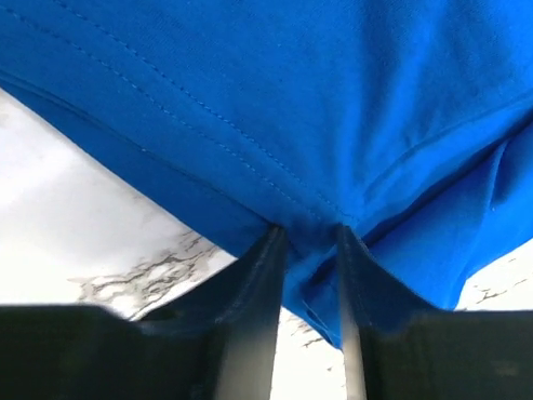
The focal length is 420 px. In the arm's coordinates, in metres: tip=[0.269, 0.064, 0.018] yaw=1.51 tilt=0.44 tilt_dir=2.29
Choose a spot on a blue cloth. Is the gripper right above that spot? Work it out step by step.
Blue cloth: pixel (429, 80)
Going straight down, the gripper lands at: (310, 228)
Gap right in the picture ≈ 0.039 m
Gap up in the picture ≈ 0.050 m
Picture right, in the arm's axes = (cos(yaw), sin(yaw)) = (cos(1.51), sin(1.51)) = (0.061, 0.998)
Picture up, in the arm's axes = (-sin(yaw), cos(yaw)) = (-0.998, 0.061)
Move = gap right × picture right + gap up × picture up = 0.039 × (0.061, 0.998) + 0.050 × (-0.998, 0.061) = (-0.048, 0.042) m
Target = tip + move = (0.269, 0.064) + (-0.048, 0.042) = (0.221, 0.106) m
Length of the move = √((-0.048)² + 0.042²) = 0.064 m
Lined up (within 0.02 m)? 0.064 ≥ 0.02, so no
